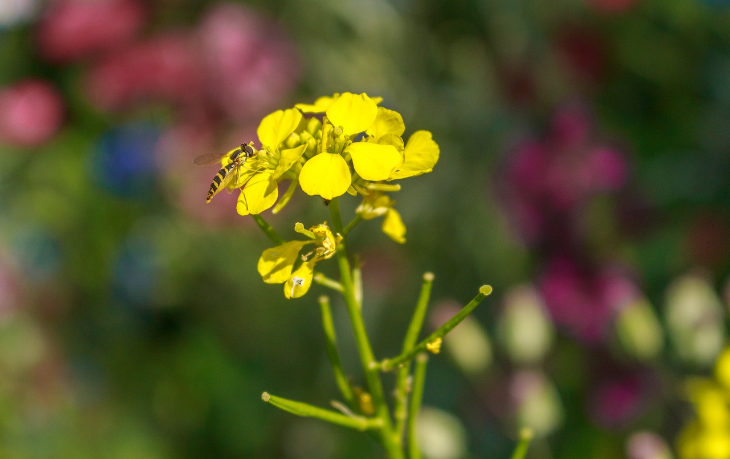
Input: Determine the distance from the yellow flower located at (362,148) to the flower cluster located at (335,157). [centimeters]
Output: 0.4 cm or so.
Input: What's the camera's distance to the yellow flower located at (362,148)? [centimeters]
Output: Approximately 13.5 cm.
